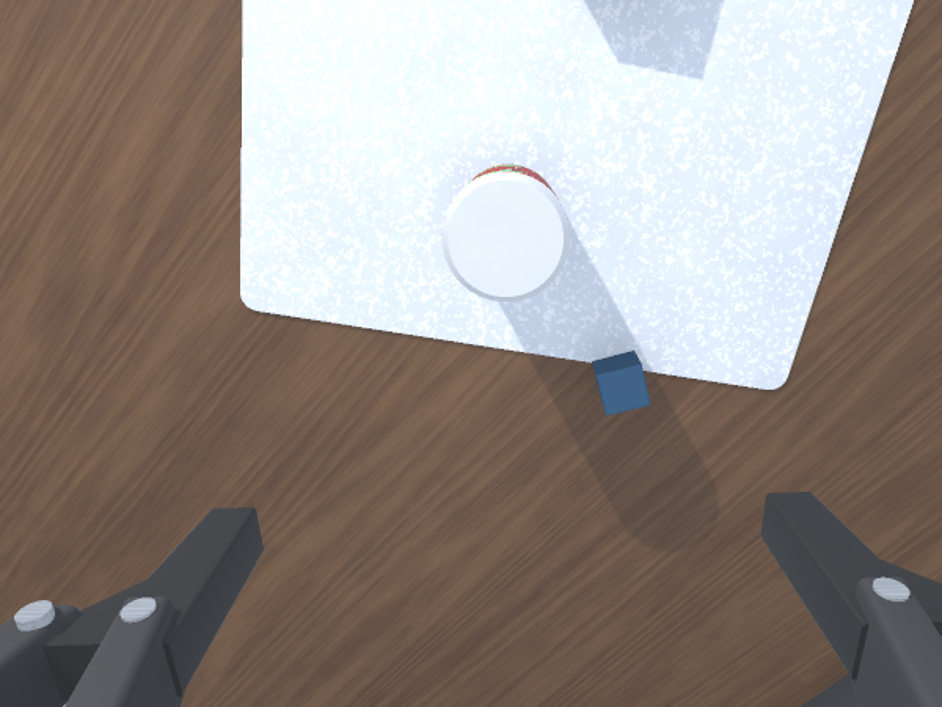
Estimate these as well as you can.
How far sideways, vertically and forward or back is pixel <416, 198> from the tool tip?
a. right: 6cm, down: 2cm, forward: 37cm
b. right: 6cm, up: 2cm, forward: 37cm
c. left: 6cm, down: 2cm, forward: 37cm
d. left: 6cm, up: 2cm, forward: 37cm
d. left: 6cm, up: 2cm, forward: 37cm
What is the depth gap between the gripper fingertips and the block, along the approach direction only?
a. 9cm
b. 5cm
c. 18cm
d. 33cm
d. 33cm
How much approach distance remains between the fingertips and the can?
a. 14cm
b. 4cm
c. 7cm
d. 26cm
d. 26cm
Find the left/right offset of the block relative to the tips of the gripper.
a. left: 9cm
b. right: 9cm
b. right: 9cm
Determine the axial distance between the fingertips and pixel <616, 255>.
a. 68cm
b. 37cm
b. 37cm
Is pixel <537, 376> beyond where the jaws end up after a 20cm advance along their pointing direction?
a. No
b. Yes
b. Yes
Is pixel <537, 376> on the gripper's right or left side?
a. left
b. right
b. right
